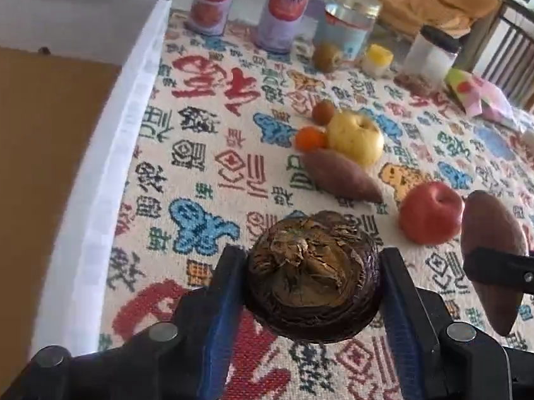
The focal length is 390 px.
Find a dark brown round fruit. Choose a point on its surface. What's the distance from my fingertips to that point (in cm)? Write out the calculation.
Where the fingertips would meet: pixel (308, 259), depth ≈ 13.1 cm
Dark brown round fruit: pixel (308, 289), depth ≈ 10.1 cm
Ahead = object depth − fingertip depth = 10.1 − 13.1 = -3.0 cm
Right of the fingertips ≈ 0.0 cm
Down from the fingertips ≈ 0.1 cm
Straight-line distance = √(ahead² + right² + down²) = √((-3.0)² + 0.0² + 0.1²) = 3.0 cm
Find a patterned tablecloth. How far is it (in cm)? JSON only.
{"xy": [264, 371], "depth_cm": 23.7}
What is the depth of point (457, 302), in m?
0.343
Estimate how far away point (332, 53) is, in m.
0.606
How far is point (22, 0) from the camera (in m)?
0.346
